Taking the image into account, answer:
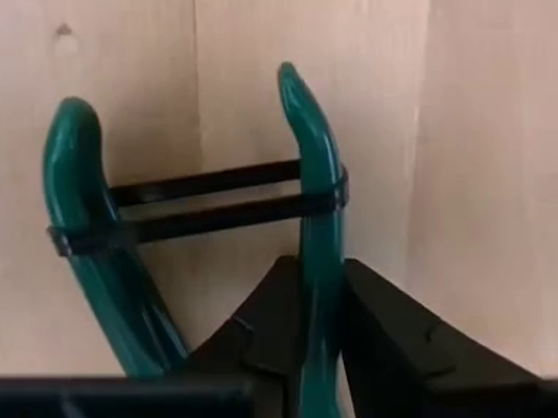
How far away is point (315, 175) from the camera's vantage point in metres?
0.093

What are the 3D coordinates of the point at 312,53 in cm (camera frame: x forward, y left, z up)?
(9.1, -0.6, 3.0)

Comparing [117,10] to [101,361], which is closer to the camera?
[117,10]

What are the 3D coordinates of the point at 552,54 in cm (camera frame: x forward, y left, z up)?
(9.6, -5.6, 3.2)

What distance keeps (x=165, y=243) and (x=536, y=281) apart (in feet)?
0.291

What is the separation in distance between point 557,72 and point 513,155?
0.74 inches

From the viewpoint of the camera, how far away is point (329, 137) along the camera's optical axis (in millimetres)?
92

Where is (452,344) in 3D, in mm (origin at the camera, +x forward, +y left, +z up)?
(67, -25, -19)

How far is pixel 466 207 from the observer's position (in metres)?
0.106

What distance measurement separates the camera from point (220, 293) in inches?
4.33

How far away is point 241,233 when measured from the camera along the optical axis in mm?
106

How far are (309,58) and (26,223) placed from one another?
65 mm

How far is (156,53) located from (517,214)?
3.36 inches

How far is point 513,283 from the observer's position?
0.114 metres

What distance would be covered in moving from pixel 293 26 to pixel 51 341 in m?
0.083

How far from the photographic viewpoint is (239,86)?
9.1 centimetres

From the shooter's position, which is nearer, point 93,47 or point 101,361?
point 93,47

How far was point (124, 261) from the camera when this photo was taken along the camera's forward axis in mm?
99

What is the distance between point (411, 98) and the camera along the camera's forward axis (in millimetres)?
96

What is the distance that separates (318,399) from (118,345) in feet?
0.143
